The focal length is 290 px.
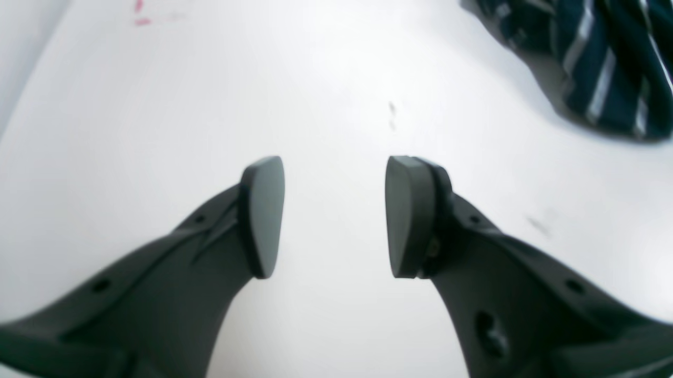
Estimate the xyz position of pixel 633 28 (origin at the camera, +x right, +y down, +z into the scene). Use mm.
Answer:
(181, -102, 172)

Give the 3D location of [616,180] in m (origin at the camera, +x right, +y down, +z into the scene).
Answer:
(0.171, -0.007, 0.175)

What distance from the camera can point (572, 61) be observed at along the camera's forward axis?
0.605ft

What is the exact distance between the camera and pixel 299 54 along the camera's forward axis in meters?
0.270

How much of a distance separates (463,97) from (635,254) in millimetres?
143

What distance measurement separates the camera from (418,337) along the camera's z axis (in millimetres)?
161

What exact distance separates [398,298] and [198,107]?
23.9 cm

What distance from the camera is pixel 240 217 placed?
8.6 cm

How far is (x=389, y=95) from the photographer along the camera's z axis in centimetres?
23.2

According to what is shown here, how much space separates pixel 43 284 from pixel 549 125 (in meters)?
0.396

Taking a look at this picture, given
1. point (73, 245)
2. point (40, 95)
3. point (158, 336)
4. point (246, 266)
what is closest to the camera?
point (158, 336)

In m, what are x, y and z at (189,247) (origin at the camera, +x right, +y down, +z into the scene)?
(-0.038, 0.014, 0.070)

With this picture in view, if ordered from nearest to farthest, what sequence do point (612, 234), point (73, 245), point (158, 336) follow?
1. point (158, 336)
2. point (612, 234)
3. point (73, 245)

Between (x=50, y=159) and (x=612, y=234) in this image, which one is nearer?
(x=612, y=234)

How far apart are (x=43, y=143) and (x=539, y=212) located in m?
0.450

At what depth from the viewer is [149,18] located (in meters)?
0.346

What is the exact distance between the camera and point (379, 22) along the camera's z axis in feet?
0.871

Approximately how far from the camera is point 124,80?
0.306m

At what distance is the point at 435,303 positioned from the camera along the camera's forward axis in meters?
0.166

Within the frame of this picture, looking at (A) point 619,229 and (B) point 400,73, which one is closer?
(A) point 619,229

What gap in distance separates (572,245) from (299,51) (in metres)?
0.263

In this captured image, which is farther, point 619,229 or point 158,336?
point 619,229

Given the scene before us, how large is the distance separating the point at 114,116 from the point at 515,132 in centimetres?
36.0
